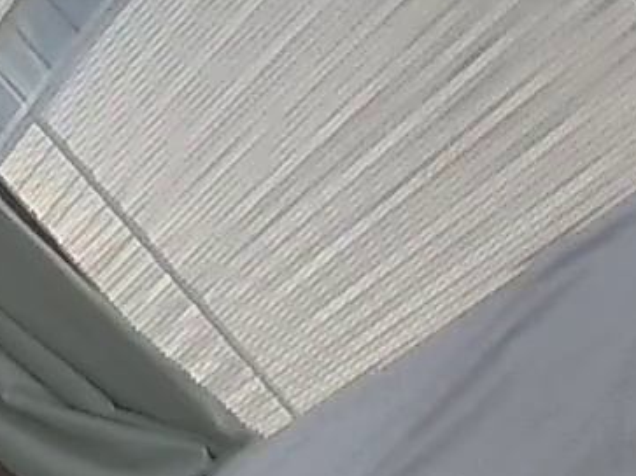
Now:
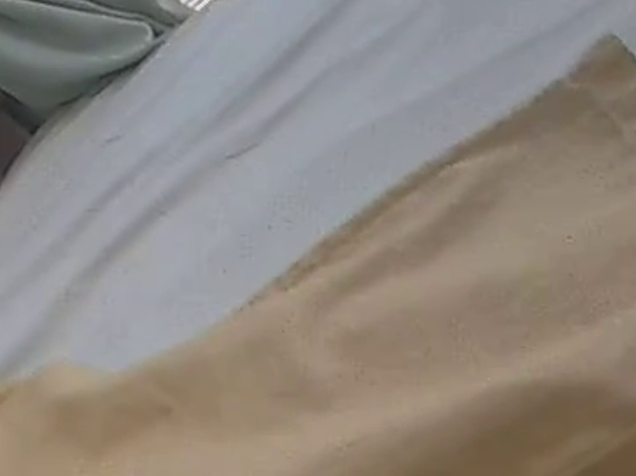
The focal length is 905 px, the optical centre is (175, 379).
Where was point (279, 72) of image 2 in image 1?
out of view
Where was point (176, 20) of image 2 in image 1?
[233, 445]
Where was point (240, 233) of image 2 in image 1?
out of view
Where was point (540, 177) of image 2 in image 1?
out of view
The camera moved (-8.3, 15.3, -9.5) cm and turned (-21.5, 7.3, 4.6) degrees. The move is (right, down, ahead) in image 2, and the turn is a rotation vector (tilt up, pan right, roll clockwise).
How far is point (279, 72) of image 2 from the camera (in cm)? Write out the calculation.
Same point in image 1: out of view, so can't triangulate
Depth by eye ≈ 69.5 cm
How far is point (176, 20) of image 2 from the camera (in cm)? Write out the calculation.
Same point in image 1: (233, 445)
Lens distortion: too large to triangulate
Depth by eye ≈ 124.4 cm
